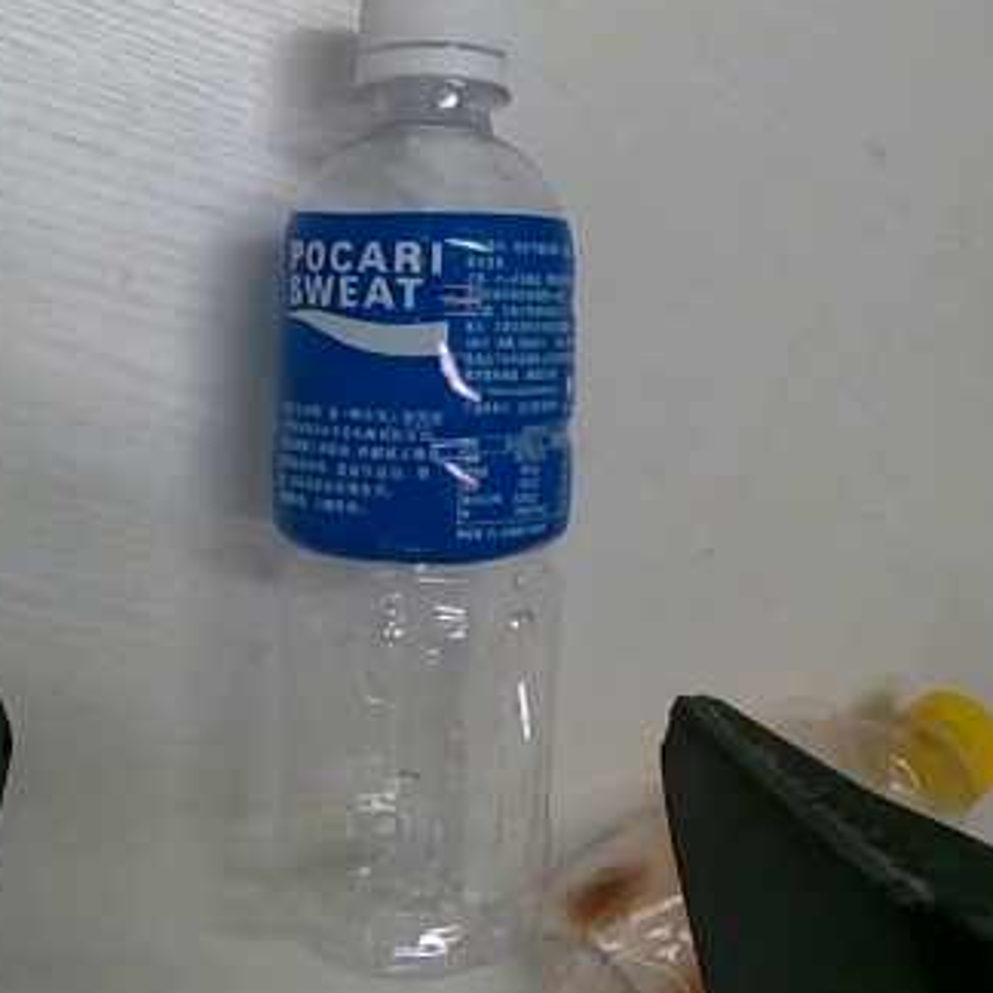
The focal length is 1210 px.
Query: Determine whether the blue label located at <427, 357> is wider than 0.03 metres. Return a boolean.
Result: True
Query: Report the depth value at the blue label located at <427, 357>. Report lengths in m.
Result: 0.226 metres.
